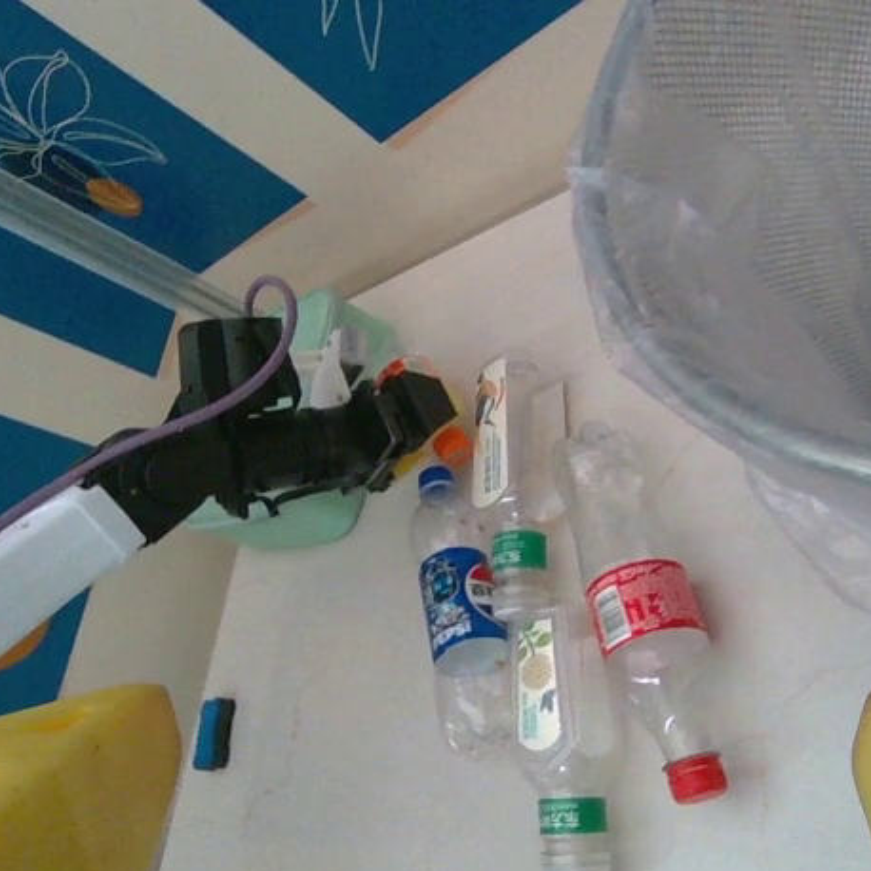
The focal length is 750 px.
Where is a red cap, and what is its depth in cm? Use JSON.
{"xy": [696, 778], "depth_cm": 38.4}
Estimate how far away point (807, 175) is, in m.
0.284
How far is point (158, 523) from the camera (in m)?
0.457
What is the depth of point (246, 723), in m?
0.759
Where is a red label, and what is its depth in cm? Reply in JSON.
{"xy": [643, 598], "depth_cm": 42.6}
